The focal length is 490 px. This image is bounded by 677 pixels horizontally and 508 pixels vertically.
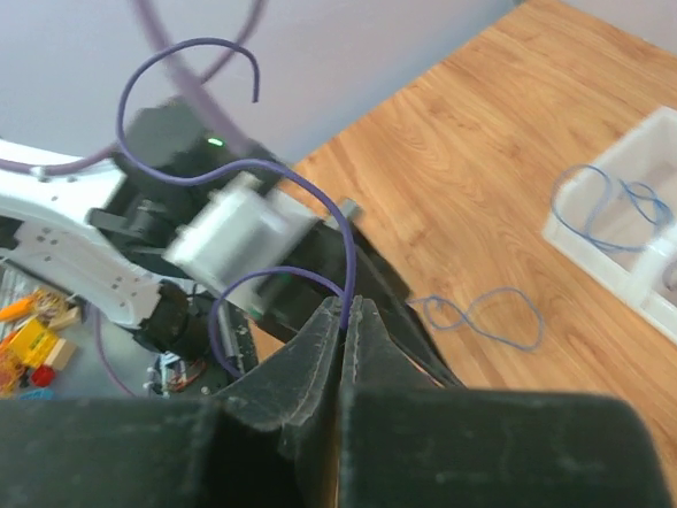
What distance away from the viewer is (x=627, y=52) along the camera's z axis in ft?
2.204

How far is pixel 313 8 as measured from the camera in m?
0.793

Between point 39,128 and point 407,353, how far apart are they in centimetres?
77.7

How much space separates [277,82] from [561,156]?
486 millimetres

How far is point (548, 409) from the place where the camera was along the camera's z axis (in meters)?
0.032

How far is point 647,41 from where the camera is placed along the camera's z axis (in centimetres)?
66.3

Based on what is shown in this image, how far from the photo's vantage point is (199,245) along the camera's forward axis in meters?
0.202

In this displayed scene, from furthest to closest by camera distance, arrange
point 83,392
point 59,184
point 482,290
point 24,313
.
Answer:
point 24,313 > point 83,392 > point 482,290 > point 59,184

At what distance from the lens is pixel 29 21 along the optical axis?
0.697 meters

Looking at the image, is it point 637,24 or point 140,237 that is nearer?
point 140,237

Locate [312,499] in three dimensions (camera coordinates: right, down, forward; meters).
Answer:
(-0.003, 0.033, 0.066)

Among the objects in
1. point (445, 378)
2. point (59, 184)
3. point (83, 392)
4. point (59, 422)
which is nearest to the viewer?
point (59, 422)

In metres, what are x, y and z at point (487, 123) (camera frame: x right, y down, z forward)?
(0.227, -0.198, 0.735)

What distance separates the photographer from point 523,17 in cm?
82.4

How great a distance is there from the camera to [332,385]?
0.273 feet

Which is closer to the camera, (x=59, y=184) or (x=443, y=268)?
(x=59, y=184)

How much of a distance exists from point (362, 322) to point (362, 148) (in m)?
0.764

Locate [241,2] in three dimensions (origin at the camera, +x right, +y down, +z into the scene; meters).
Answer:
(-0.147, -0.385, 0.757)

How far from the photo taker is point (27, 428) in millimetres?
33

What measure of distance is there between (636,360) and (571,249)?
0.127 metres

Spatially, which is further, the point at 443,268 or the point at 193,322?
the point at 193,322

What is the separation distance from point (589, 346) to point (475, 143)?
0.354m

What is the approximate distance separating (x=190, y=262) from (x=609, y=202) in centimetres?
50.8
